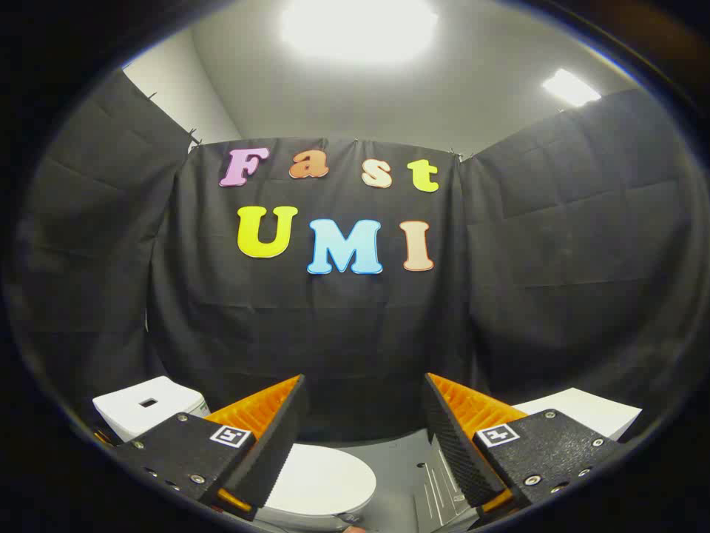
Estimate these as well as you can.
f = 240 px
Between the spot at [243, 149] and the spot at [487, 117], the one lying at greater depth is the spot at [487, 117].
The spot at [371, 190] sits 134 cm from the camera.
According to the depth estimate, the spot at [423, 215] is 133 cm from the camera.
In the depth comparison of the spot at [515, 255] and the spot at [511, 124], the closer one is the spot at [515, 255].
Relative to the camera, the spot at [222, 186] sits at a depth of 124 cm.
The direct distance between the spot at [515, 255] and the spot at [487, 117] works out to 244 cm.
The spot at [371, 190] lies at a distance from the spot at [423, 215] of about 34 cm.
